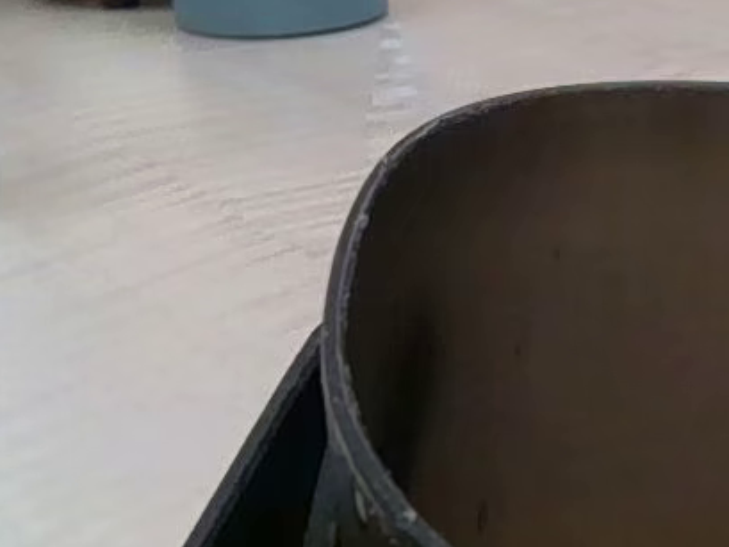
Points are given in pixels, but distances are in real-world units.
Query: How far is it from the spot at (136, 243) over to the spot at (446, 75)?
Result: 233 millimeters
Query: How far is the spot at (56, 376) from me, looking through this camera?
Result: 336 millimeters
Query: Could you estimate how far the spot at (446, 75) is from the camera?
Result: 604 millimeters
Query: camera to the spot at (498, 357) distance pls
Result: 126 millimeters
